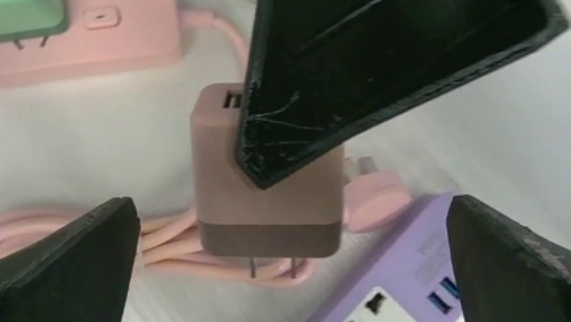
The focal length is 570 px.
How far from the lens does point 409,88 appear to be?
0.125 metres

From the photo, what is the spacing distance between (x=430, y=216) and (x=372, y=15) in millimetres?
183

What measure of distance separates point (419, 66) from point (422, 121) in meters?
0.204

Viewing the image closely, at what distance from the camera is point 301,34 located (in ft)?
0.405

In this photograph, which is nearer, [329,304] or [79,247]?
[79,247]

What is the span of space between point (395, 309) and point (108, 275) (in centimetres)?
18.3

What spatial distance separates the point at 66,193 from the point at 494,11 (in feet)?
0.829

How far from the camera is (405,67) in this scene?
0.123m

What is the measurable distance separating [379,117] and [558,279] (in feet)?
0.175

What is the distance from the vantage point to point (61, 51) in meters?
0.286

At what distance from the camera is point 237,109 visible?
147 mm

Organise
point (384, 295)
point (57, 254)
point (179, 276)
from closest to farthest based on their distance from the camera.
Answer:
point (57, 254) < point (384, 295) < point (179, 276)

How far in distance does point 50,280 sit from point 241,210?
6.2cm

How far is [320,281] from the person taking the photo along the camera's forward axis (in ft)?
1.010

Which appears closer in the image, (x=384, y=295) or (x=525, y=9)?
(x=525, y=9)

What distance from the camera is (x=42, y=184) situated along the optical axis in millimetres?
305

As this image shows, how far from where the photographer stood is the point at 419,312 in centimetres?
27.9

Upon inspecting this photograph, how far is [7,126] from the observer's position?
30.7 centimetres

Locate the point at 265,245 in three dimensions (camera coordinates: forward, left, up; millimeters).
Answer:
(159, 6, -23)

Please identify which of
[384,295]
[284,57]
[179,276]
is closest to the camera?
[284,57]

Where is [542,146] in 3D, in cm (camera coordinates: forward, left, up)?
(32.3, -14.9, 0.8)

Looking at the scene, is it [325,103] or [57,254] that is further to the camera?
[325,103]

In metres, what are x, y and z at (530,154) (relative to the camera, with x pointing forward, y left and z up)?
(0.322, -0.141, 0.004)
